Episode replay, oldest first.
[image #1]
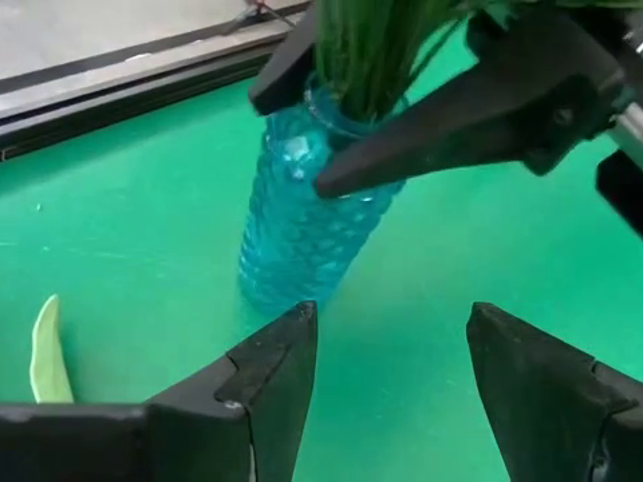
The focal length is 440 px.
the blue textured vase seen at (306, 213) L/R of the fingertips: Left.
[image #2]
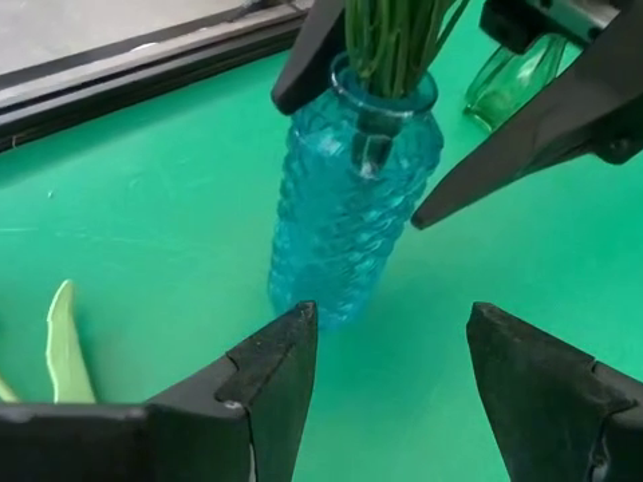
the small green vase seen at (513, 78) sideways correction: Right 0.120 m.
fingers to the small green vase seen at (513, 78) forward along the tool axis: 0.260 m.
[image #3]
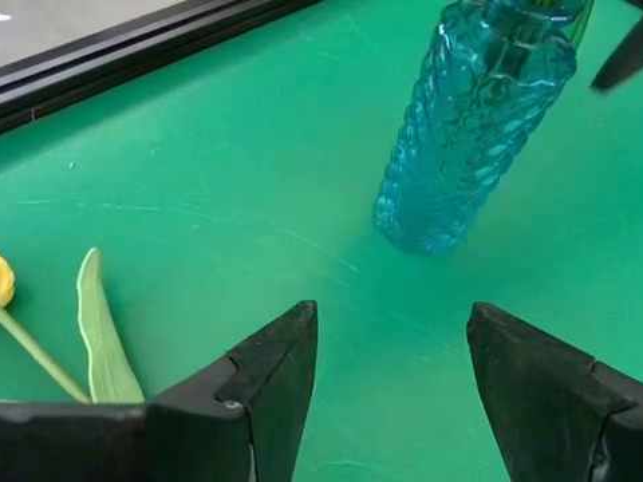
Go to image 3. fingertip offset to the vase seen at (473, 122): Right 0.038 m / up 0.043 m / forward 0.071 m.
